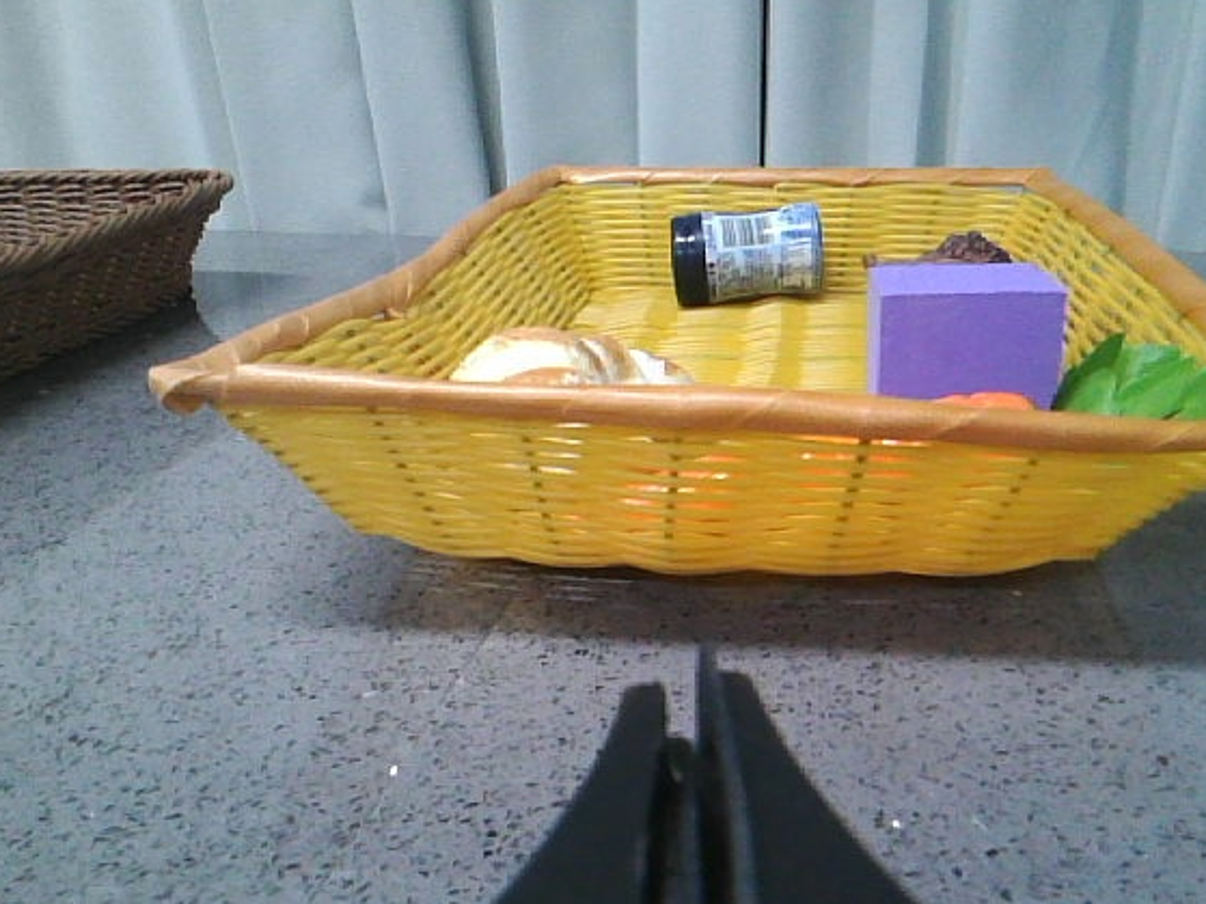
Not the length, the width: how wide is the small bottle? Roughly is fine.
0.04 m

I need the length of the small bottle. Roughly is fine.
0.08 m

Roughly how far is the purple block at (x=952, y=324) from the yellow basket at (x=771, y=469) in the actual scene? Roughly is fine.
0.12 m

